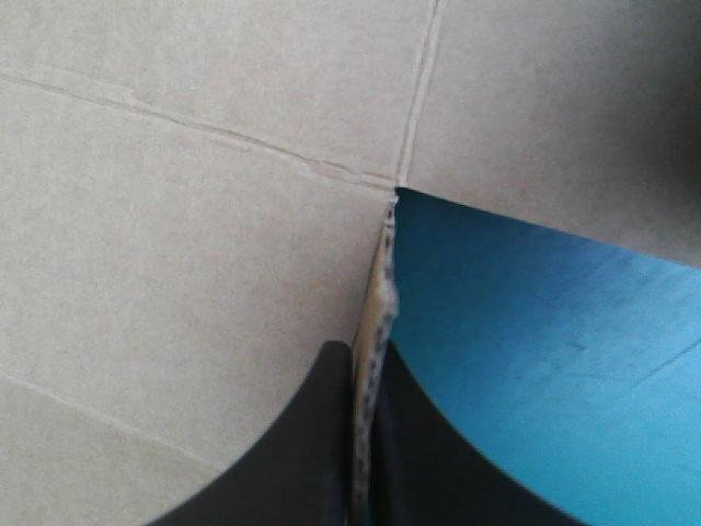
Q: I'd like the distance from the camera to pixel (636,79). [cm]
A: ~14.8 centimeters
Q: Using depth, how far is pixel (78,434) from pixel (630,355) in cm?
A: ~19.7 centimeters
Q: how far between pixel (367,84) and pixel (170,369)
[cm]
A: ~12.1 centimeters
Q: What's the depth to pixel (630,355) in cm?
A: ~16.4 centimeters
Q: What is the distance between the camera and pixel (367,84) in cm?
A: ~16.4 centimeters
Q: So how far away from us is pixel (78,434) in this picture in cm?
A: ~20.9 centimeters
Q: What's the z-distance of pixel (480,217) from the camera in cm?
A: ~16.6 centimeters
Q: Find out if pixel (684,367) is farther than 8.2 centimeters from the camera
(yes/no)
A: yes
